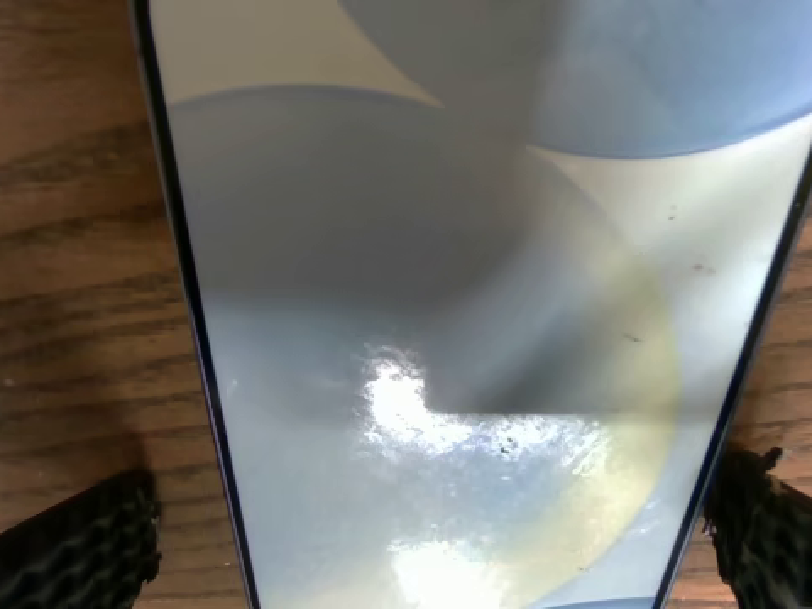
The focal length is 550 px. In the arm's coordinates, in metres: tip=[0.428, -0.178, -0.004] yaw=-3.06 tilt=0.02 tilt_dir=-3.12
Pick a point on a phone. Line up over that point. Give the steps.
Phone: at (491, 183)
Going straight down, the gripper lands at: (413, 499)
Gap right in the picture: about 0.009 m
Gap up in the picture: about 0.056 m
Picture right, in the arm's axes = (cos(yaw), sin(yaw)) = (cos(-3.06), sin(-3.06)) = (-0.997, -0.082)
Picture up, in the arm's axes = (-sin(yaw), cos(yaw)) = (0.082, -0.997)
Move = gap right * picture right + gap up * picture up = 0.009 * (-0.997, -0.082) + 0.056 * (0.082, -0.997) = (-0.004, -0.057) m
Target = tip + move = (0.428, -0.178) + (-0.004, -0.057) = (0.424, -0.235) m
Distance to move = sqrt((-0.004)^2 + (-0.057)^2) = 0.057 m
Lined up already (within 0.02 m)? 0.057 >= 0.02, so no
